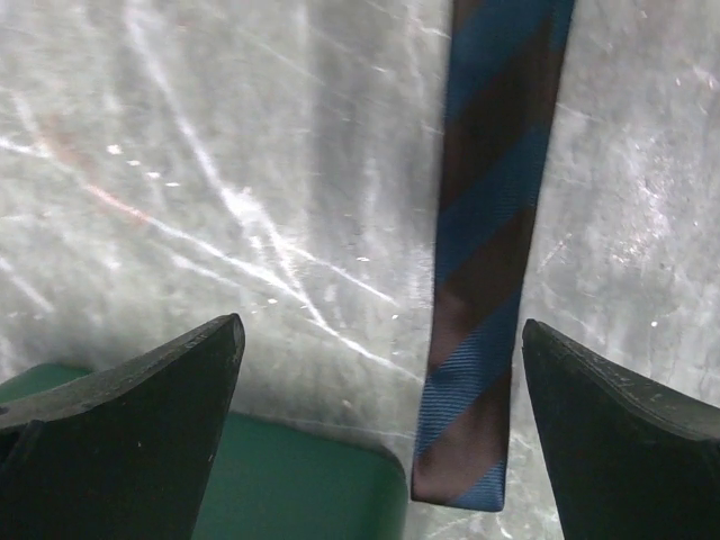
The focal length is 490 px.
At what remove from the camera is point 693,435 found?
0.201 ft

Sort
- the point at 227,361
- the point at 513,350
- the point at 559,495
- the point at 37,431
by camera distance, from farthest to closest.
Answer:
the point at 513,350 > the point at 227,361 > the point at 559,495 > the point at 37,431

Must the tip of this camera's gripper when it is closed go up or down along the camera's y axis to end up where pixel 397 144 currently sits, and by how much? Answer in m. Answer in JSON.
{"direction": "up", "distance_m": 0.067}

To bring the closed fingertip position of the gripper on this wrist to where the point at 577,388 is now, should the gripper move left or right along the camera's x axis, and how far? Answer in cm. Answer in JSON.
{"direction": "right", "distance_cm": 4.0}

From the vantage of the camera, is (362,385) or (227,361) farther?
(362,385)

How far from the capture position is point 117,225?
0.237 meters

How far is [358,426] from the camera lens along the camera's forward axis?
0.245 m

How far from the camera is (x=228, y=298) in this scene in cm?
23.6

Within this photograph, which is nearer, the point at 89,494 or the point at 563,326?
the point at 89,494

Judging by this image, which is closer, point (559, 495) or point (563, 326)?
point (559, 495)

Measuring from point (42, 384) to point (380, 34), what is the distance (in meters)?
0.234

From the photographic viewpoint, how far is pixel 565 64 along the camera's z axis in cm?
16.3

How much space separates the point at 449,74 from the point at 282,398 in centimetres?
17.2

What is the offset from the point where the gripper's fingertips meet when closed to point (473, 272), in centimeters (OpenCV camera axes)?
(4.0, -1.7, 4.9)

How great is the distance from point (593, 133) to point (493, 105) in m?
0.038

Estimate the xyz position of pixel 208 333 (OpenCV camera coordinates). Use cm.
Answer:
(-3.8, 1.6, 12.8)

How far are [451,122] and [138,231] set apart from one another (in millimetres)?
153

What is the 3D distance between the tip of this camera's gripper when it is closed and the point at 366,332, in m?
0.075

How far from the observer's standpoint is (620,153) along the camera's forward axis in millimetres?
169

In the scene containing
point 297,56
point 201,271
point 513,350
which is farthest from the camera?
point 201,271

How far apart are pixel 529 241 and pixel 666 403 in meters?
0.115

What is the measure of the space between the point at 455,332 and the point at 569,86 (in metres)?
0.108

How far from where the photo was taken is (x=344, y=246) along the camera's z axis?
211 mm

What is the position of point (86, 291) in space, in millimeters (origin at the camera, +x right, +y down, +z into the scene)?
(-138, 11, 258)

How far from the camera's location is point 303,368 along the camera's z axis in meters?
0.240

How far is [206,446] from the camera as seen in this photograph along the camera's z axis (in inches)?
4.98

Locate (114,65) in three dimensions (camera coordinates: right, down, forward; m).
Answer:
(-0.101, -0.084, 0.208)
